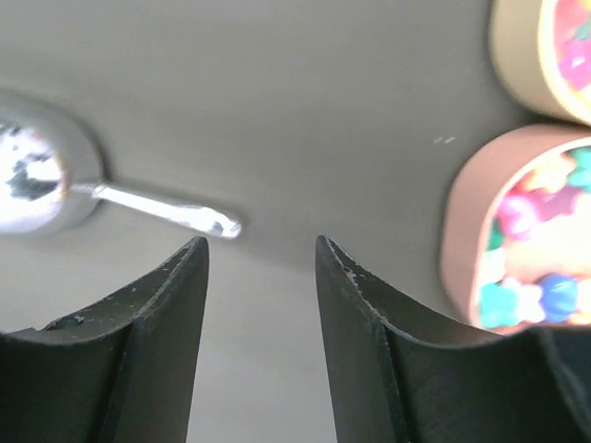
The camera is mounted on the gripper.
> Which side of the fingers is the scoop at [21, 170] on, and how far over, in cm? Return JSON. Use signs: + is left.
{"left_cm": 9.9}
